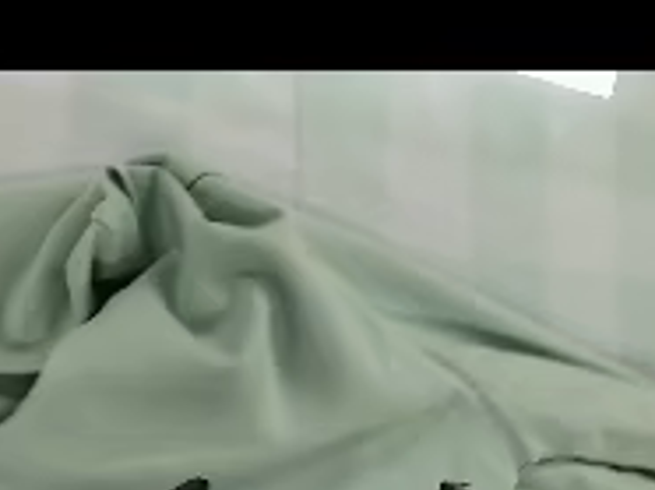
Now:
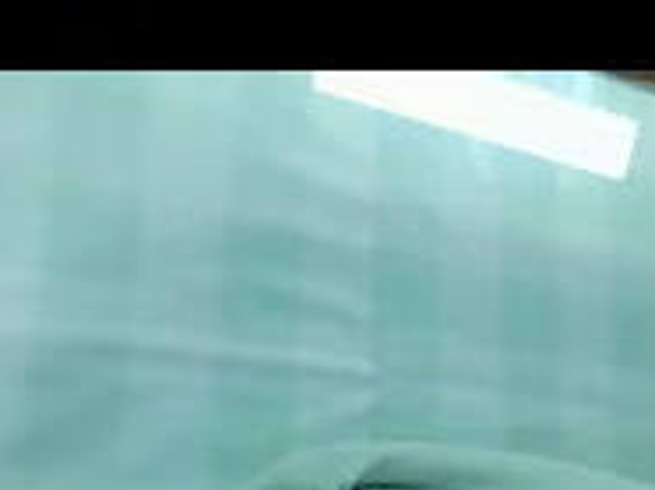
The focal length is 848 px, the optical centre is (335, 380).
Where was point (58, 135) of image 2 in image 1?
out of view
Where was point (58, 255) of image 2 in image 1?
out of view
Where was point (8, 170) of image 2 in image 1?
out of view
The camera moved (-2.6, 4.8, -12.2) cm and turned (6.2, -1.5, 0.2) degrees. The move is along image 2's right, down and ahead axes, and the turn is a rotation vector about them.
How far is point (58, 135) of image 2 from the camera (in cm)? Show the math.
Same point in image 1: out of view, so can't triangulate
Depth by eye ≈ 36.5 cm
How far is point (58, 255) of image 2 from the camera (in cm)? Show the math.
Same point in image 1: out of view, so can't triangulate
Depth by eye ≈ 35.6 cm
